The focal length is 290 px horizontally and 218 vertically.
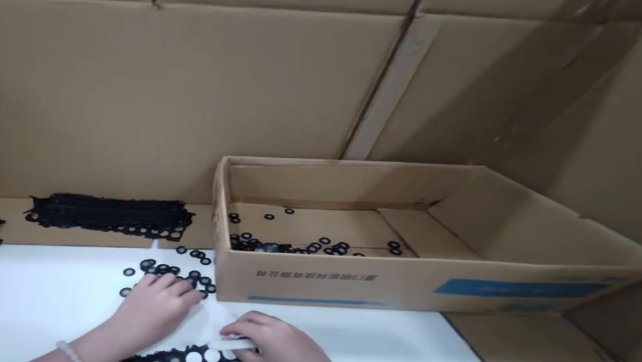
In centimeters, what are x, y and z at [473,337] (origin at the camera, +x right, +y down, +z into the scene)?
(18.8, 27.2, 45.2)

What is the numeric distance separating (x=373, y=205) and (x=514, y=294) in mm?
299

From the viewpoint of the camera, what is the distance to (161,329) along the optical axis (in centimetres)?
26.1

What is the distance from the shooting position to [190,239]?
1.542ft

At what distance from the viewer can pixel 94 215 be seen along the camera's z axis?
44.5 centimetres

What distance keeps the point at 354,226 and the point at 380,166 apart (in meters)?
0.16

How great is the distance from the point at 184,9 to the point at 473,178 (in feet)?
2.08

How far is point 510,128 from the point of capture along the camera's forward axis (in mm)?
697

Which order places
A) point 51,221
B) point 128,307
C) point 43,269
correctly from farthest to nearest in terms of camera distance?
point 51,221 > point 43,269 > point 128,307

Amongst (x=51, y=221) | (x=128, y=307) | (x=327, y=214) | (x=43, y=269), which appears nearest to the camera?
(x=128, y=307)

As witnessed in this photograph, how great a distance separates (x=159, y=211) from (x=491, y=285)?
20.53 inches

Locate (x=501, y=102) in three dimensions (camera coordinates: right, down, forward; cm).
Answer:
(27.9, -17.0, 67.2)

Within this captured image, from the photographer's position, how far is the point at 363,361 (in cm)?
34.7

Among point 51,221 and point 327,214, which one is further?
point 327,214

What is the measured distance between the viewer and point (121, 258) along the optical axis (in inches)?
14.87

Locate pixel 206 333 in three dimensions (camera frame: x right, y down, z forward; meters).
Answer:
(-0.131, 0.255, 0.314)

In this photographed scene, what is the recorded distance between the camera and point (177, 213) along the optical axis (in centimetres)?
53.3

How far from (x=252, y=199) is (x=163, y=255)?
0.805 feet

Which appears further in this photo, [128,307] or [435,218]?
[435,218]

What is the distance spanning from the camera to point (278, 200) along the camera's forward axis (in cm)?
62.2

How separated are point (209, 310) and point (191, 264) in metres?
0.10

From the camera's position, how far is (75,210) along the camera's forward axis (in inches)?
17.33
